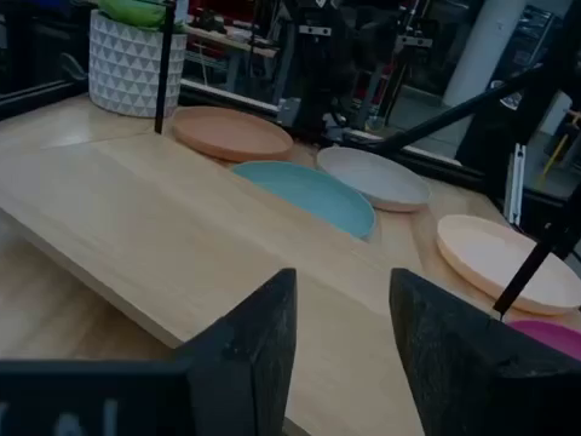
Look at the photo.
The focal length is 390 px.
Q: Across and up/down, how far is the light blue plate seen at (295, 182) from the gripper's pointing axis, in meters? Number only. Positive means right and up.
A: (-0.037, -0.077)
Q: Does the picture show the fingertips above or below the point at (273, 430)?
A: above
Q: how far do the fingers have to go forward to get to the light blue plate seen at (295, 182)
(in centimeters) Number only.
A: 43.0
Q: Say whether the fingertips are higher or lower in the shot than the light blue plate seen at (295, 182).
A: lower
